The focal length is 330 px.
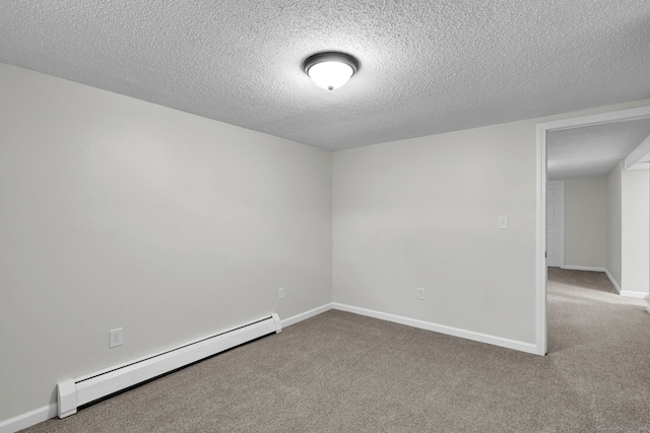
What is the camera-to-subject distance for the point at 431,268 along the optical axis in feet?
12.0

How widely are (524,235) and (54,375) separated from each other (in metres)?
3.85

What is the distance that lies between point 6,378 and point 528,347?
3.92 meters

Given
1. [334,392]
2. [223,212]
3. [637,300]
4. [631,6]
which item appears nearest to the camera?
[631,6]

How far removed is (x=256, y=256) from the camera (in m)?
3.48

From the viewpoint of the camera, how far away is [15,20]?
4.97 feet

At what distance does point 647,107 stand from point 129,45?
3.63 metres

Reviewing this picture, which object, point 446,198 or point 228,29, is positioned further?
point 446,198

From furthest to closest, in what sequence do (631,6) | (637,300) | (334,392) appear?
(637,300), (334,392), (631,6)

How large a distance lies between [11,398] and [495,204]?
3971mm

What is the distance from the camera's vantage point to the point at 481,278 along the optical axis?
332 cm

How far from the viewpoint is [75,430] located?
1.95 meters

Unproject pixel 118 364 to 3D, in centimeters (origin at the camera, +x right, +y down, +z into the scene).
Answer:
(-153, 110, 243)

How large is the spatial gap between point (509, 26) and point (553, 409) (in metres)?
2.29

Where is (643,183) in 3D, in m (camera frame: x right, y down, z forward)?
(4.99, -0.52, 5.13)

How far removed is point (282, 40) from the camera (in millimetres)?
1693

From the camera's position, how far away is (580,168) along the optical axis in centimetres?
606

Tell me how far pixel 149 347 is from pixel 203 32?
2344mm

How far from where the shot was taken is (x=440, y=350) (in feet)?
10.0

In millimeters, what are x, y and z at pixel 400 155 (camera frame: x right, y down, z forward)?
(890, -717, 3852)

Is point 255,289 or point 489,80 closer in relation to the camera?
point 489,80

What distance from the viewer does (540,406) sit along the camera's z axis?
84.1 inches

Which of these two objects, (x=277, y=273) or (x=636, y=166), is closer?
(x=277, y=273)
